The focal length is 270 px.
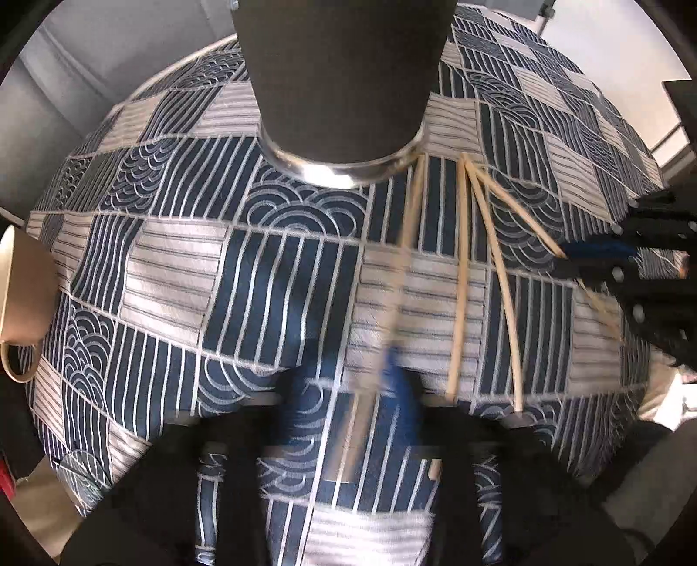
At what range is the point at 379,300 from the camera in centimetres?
14.3

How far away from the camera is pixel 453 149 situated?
0.168 metres

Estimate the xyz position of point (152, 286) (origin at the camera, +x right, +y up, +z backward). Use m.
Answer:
(-0.128, -0.001, -0.141)

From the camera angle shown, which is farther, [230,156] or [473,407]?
[230,156]

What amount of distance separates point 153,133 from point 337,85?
203 mm

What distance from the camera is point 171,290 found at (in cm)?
14.1

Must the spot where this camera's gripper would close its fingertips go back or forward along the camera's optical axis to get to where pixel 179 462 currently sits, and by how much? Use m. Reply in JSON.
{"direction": "back", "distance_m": 0.081}

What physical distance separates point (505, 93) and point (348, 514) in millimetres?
387

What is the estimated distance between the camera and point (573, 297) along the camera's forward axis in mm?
146

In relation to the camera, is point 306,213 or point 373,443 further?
point 306,213

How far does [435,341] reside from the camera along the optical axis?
139mm

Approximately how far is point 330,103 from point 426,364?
13.9 centimetres

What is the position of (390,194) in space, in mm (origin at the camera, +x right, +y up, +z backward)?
(27, 56, -158)

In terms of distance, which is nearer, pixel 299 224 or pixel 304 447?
pixel 304 447

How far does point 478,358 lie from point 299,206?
139 millimetres

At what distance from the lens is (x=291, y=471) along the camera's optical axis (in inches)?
4.76

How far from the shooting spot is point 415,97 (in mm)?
103

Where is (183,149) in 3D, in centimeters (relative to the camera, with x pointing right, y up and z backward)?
(-13.1, 10.8, -16.4)

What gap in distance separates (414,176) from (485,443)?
0.509 feet

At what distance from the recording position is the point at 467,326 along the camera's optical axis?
0.464ft

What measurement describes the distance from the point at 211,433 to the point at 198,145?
0.651 ft

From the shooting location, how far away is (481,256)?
15.0 centimetres

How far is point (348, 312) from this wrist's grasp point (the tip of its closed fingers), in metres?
0.023

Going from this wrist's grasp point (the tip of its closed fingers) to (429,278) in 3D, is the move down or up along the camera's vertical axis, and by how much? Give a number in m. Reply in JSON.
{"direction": "up", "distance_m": 0.038}

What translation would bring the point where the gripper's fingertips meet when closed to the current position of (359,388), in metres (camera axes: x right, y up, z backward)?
(0.007, -0.020, -0.003)
